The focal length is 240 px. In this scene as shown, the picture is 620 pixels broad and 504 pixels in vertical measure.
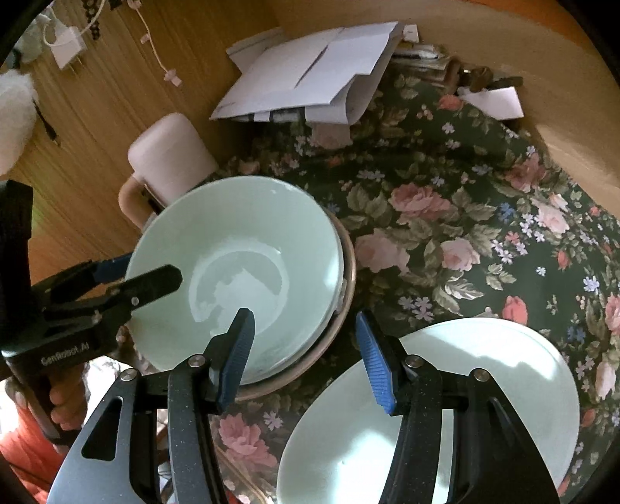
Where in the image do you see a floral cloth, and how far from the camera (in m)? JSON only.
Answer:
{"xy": [445, 202], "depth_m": 0.198}

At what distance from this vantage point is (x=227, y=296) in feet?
0.577

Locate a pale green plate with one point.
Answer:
(517, 387)

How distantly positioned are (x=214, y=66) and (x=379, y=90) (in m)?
0.227

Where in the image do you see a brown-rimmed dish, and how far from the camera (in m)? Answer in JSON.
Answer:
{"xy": [348, 271], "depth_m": 0.133}

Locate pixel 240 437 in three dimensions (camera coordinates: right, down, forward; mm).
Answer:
(-49, 139, 142)

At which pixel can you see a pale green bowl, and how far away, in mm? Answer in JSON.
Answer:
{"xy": [236, 267], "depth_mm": 184}

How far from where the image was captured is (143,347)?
113 mm

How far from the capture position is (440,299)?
156 millimetres

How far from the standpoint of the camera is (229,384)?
7.1 centimetres

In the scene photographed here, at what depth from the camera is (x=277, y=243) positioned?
0.178m

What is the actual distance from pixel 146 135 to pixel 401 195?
0.269 metres

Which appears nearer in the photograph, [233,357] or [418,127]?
[233,357]

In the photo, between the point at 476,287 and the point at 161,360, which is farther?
the point at 476,287

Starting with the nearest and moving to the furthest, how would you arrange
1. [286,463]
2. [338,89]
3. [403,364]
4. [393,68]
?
[403,364] → [286,463] → [338,89] → [393,68]

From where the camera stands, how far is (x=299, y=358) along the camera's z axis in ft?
0.375

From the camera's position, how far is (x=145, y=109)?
20.1 centimetres

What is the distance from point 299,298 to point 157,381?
10.5 cm

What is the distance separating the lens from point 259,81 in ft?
0.688

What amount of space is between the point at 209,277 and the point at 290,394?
0.357 feet

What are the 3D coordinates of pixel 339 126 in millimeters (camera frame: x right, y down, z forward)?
(37, -134, 219)
